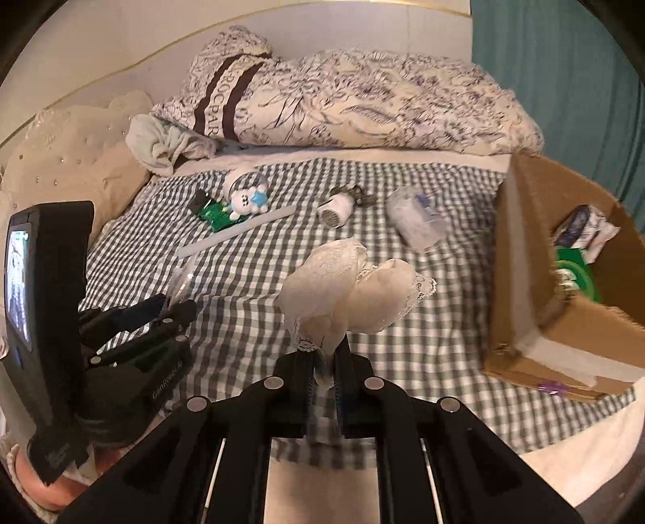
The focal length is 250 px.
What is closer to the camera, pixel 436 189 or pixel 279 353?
pixel 279 353

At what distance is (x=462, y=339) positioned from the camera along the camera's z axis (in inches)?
9.41

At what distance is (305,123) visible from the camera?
0.500 m

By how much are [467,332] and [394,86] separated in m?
0.629

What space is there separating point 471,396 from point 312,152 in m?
0.598

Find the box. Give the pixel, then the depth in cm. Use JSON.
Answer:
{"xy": [520, 258], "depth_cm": 17.2}

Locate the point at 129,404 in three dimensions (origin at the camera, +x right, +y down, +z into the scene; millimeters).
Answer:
(-74, 52, 64)

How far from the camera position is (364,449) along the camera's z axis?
171 mm

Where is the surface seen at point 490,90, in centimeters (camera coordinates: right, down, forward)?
(52.7, -56.6, 48.9)

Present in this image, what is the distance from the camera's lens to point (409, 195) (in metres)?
0.327

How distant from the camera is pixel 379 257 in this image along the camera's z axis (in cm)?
32.4

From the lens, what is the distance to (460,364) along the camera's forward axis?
0.221m

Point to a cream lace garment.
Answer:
(351, 286)

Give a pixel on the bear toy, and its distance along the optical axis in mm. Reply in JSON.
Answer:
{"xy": [246, 200], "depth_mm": 393}

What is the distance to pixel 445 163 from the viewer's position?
19.82 inches

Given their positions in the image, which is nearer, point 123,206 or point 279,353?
point 279,353

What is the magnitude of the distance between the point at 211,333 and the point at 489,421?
31.8 cm

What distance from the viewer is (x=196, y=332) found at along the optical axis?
0.271m

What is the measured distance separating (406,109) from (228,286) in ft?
1.829
